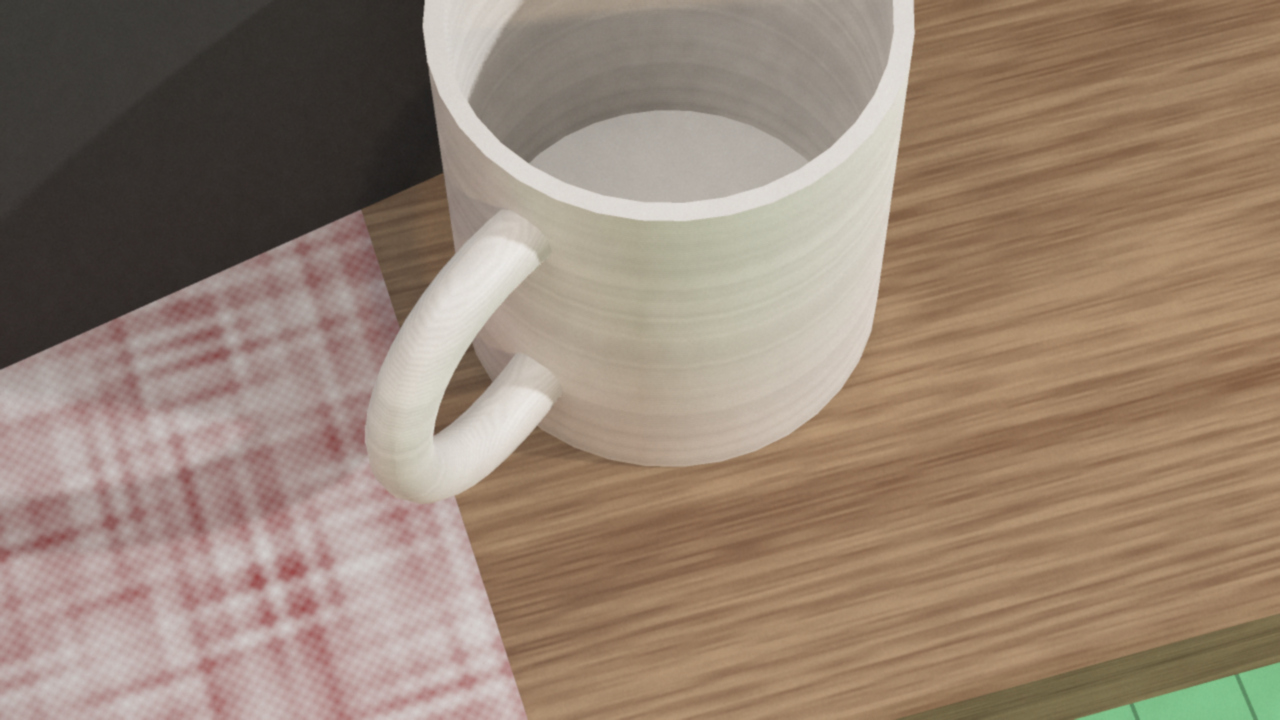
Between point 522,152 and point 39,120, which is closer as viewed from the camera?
point 39,120

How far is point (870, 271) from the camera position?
406 millimetres

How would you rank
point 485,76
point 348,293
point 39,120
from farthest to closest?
1. point 348,293
2. point 485,76
3. point 39,120

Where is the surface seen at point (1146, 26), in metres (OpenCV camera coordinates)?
(0.094, -0.062, 0.467)

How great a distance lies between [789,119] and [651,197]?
0.091 ft

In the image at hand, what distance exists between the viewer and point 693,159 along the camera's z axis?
0.448 meters

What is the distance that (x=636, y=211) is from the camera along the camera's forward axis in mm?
356

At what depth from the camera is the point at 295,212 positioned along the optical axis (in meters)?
0.439

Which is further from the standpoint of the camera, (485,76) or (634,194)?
(634,194)

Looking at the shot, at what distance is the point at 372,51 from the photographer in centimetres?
41.3

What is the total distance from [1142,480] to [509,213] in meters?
0.124

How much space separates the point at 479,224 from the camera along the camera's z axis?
384 mm

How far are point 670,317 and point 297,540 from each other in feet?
0.266

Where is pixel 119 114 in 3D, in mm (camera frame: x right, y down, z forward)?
(-81, -38, 394)

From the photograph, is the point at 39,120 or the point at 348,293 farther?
the point at 348,293

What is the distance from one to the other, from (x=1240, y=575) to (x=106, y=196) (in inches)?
7.68

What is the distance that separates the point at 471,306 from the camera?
1.184ft

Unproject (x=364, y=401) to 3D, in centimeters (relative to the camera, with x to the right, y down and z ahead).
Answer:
(-4.7, 0.7, 43.0)

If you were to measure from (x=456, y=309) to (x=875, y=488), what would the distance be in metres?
0.095

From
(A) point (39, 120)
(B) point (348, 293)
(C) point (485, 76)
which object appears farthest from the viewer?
(B) point (348, 293)

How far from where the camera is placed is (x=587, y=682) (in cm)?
40.6

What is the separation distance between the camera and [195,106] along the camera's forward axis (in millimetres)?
401
